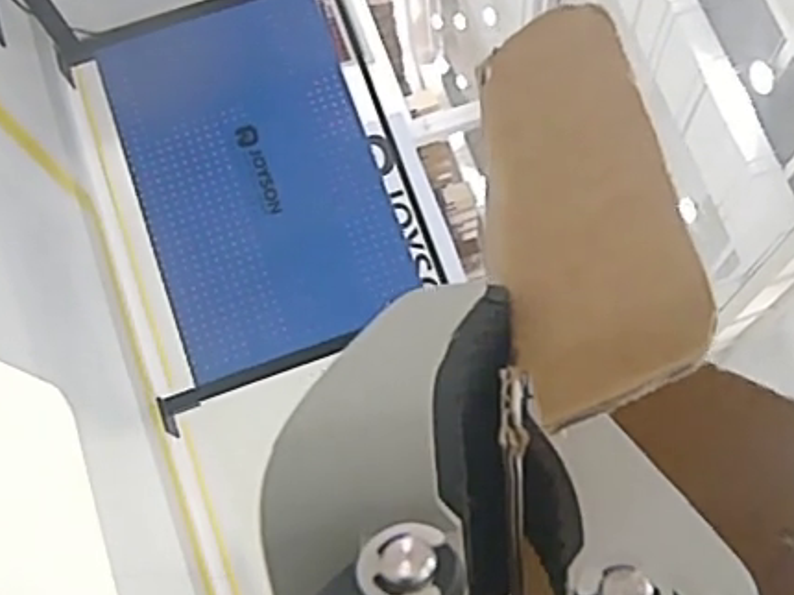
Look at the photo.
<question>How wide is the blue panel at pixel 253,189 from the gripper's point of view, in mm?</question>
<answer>863 millimeters</answer>
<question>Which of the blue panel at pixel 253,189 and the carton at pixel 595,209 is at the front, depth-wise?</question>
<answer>the carton</answer>
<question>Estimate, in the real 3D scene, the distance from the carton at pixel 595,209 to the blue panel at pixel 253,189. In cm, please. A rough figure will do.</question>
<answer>336 centimeters</answer>
